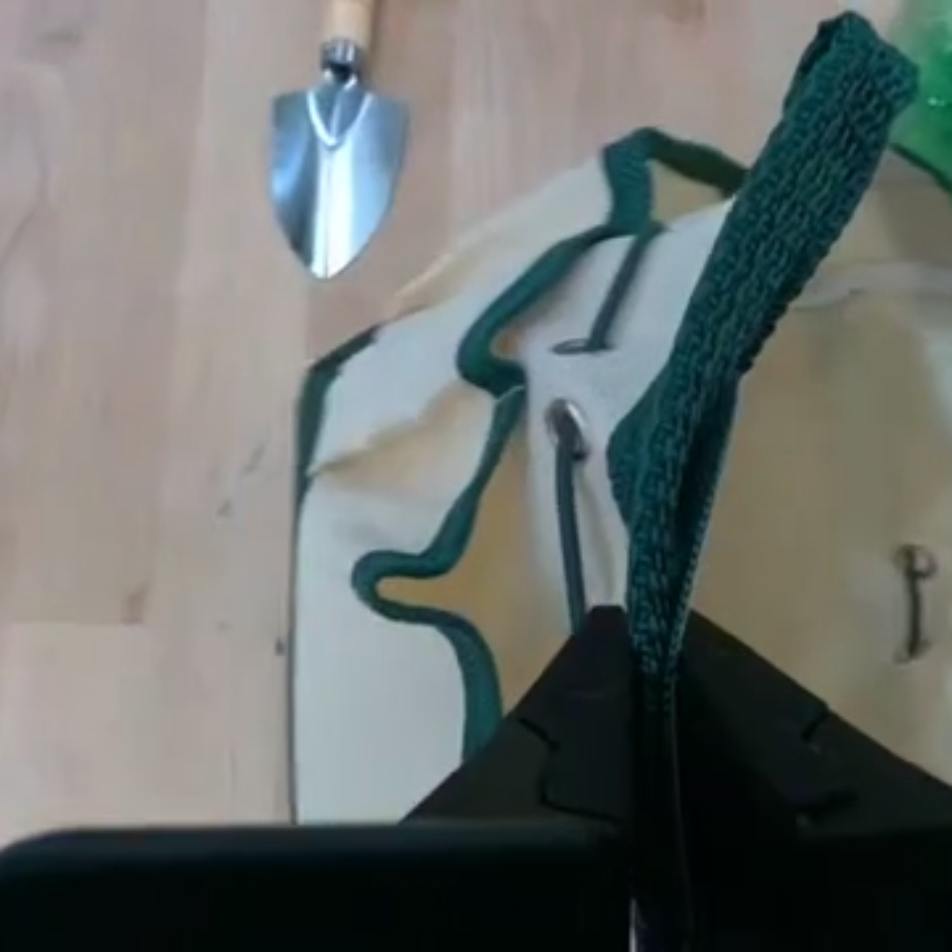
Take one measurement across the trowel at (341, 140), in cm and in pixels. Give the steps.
Actual span ≈ 4.9 cm
Opposite edges: (271, 140), (405, 140)
Apparent span = 405 - 271 = 134 px
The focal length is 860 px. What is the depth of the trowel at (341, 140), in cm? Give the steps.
Depth = focal length * actual span / apparent span = 860 * 4.9 / 134 = 31.4 cm
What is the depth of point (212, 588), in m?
0.28
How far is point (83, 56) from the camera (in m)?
0.32
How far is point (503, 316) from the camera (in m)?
0.29
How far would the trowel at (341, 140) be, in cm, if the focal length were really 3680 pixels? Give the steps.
Depth = focal length * actual span / apparent span = 3680 * 4.9 / 134 = 134.6 cm
